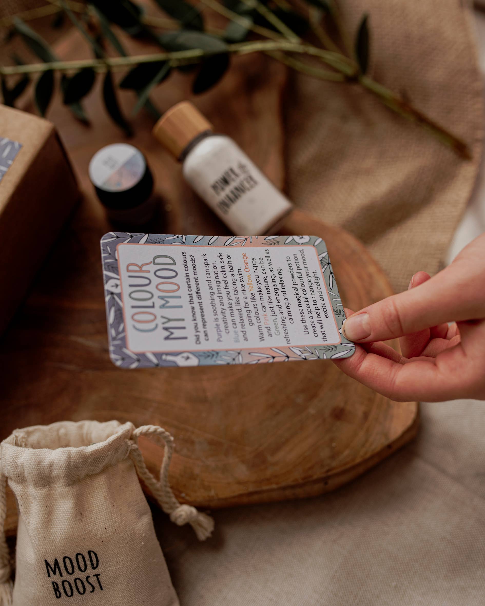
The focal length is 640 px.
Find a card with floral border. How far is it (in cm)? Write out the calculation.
Location: (221, 300)
Edge pixels: (106, 295), (342, 308)
Size in pixels = sqrt((342 - 106)^2 + (308 - 295)^2) = 236 px
Actual size ≈ 8.5 cm
Depth = focal length * actual size / size in pixels = 640 * 8.5 / 236 = 23.1 cm
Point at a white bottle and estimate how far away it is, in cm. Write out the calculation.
Location: (221, 173)
Edge pixels: (165, 113), (273, 227)
Size in pixels = sqrt((273 - 165)^2 + (227 - 113)^2) = 157 px
Actual size ≈ 7.2 cm
Depth = focal length * actual size / size in pixels = 640 * 7.2 / 157 = 29.4 cm
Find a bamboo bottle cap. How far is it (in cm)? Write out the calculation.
Location: (180, 127)
Edge pixels: (160, 142), (200, 113)
Size in pixels = sqrt((200 - 160)^2 + (142 - 113)^2) = 49 px
Actual size ≈ 2.3 cm
Depth = focal length * actual size / size in pixels = 640 * 2.3 / 49 = 30.0 cm
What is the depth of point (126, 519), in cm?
24.7
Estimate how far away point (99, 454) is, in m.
0.241
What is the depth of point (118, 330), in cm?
21.5
